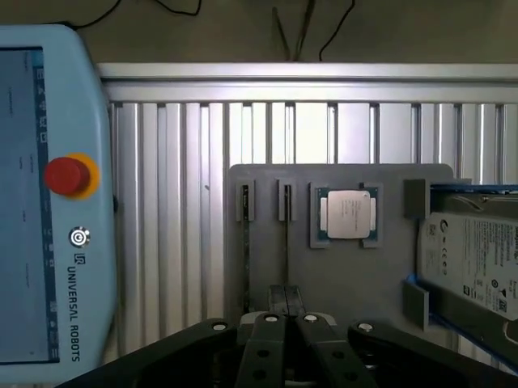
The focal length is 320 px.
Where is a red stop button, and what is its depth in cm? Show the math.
Pixel: (65, 175)
Edge pixels: (66, 157), (66, 195)
Size in the image = 195 - 157 = 38 px
Actual size ≈ 2.8 cm
Distance = focal length × actual size / size in the image = 320 × 2.8 / 38 = 23.6 cm
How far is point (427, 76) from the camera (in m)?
0.296
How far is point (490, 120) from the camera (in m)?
0.301
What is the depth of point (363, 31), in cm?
109.9
